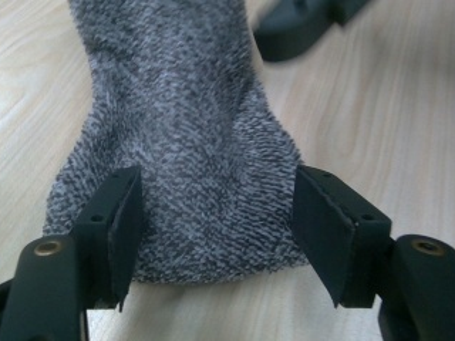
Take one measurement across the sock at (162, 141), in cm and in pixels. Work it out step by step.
True span ≈ 8.3 cm
Edge pixels: (77, 141), (293, 141)
Span in the image = 293 − 77 = 216 px
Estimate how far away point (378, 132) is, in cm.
16.1
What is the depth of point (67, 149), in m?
0.143
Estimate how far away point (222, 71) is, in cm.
12.5
